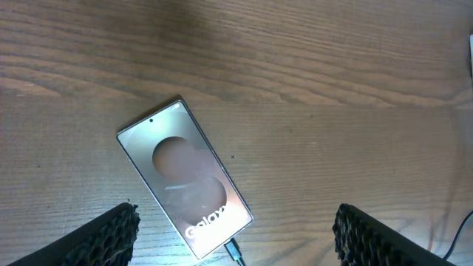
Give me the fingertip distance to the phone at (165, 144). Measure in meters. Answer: Estimated at 0.181 meters.
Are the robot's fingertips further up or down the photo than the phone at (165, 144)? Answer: The robot's fingertips are further down in the photo.
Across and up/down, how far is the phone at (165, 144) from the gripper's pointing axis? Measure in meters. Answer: Go 0.078 meters to the left and 0.052 meters down.
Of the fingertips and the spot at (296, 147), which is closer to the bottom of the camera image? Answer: The fingertips are nearer the bottom of the camera image than the spot at (296, 147).
